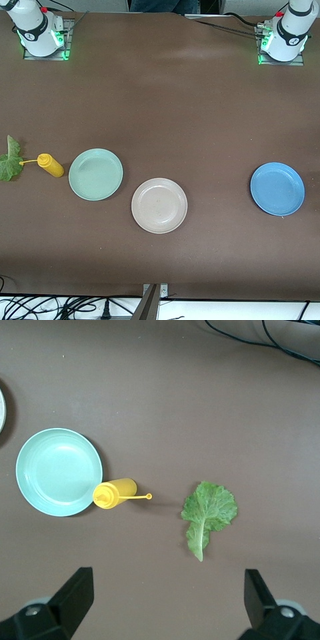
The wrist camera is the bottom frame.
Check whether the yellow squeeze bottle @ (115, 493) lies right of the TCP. no
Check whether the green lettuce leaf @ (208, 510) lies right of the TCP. yes
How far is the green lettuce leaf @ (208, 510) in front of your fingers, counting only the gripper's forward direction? 40.9 centimetres
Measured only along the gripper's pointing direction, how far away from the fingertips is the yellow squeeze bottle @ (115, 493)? 29.4 centimetres
